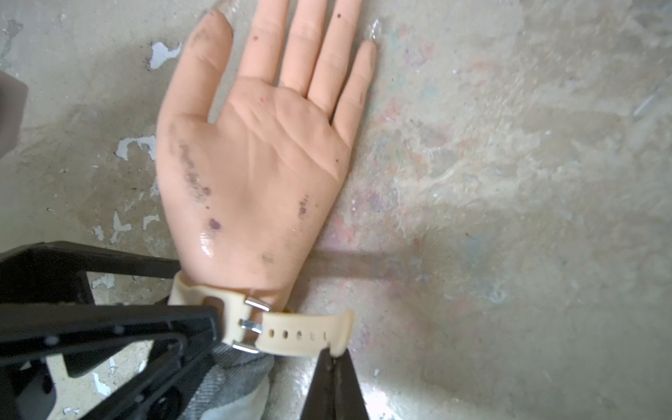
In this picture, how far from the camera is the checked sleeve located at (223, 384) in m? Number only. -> 0.109
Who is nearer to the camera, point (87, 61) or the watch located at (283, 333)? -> watch located at (283, 333)
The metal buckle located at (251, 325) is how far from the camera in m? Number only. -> 0.106
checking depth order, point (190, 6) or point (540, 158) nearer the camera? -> point (540, 158)
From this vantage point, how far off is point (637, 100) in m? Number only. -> 0.115
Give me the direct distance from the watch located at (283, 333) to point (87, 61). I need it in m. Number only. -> 0.289
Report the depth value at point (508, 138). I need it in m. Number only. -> 0.127
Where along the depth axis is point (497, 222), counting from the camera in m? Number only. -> 0.124
